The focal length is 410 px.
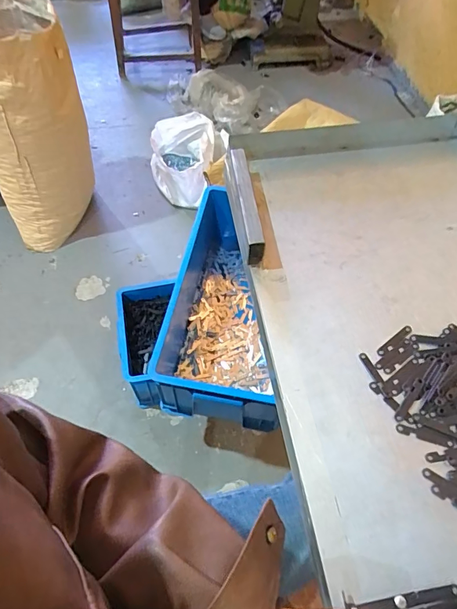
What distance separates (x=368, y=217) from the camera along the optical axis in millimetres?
541

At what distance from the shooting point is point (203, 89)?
2.178m

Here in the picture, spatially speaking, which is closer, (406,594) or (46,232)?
(406,594)

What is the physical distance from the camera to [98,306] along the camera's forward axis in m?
1.424

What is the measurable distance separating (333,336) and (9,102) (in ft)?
3.754

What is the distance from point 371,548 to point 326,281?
269 mm

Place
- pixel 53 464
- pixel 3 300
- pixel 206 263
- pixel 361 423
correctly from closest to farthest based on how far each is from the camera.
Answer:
pixel 53 464
pixel 361 423
pixel 206 263
pixel 3 300

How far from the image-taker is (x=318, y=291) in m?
0.475

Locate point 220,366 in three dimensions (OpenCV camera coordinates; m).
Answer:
(-0.020, 0.161, 1.066)

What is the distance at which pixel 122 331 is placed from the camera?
113.7 centimetres

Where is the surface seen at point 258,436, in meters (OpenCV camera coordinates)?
(0.085, 0.376, 1.179)

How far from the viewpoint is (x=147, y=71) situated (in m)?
2.368

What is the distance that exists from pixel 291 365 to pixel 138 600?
233 millimetres

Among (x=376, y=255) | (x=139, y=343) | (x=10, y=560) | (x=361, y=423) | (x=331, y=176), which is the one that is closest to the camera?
(x=10, y=560)

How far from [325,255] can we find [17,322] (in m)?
1.273

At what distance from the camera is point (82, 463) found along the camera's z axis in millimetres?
342

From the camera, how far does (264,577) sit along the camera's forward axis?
0.909ft

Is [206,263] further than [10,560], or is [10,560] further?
[206,263]

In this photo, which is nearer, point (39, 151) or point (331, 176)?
point (331, 176)

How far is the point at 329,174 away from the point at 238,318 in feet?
1.999

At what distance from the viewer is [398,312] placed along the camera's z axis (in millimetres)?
463

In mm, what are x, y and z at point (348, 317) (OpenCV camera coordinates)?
(133, 14, 456)

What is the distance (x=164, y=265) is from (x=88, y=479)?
1285mm
